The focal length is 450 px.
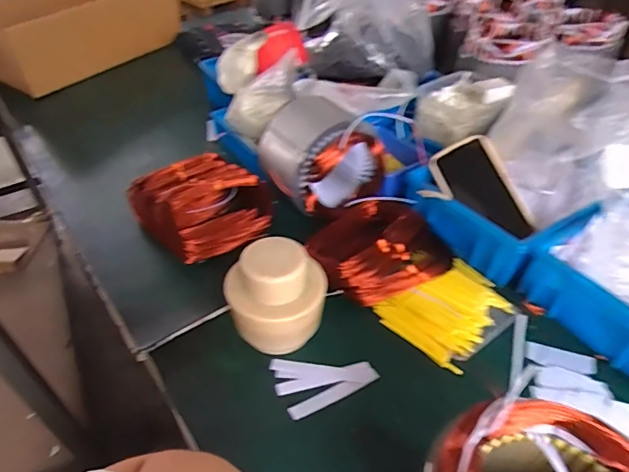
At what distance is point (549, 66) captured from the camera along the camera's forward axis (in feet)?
1.981

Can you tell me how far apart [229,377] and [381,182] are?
39.2 centimetres

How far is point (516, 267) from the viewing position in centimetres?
62.6

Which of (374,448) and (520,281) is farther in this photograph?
(520,281)

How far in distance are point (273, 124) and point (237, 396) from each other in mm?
401

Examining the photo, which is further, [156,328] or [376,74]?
[376,74]

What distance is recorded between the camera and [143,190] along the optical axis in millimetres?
708

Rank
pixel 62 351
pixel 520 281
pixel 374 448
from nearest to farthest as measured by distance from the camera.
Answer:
1. pixel 374 448
2. pixel 520 281
3. pixel 62 351

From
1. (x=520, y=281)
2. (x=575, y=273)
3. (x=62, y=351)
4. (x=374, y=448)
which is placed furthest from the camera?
(x=62, y=351)

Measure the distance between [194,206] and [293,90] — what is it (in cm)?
27.6

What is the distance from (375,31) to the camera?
33.49 inches

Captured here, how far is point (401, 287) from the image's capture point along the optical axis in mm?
600

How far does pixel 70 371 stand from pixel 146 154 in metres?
0.722

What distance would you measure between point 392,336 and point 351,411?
12.4 cm

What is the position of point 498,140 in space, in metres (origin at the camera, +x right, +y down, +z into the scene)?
(0.261, -0.134, 0.693)

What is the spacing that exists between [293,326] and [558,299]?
329 mm

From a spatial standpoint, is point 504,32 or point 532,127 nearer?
point 532,127

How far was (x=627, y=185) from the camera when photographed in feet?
2.131

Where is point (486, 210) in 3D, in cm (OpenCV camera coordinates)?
(24.8, -3.4, 69.2)

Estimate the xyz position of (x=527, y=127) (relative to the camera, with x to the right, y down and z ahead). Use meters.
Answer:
(0.289, -0.145, 0.664)

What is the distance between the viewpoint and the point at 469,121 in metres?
0.793

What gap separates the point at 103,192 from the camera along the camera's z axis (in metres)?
0.897

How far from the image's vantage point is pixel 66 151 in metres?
1.280
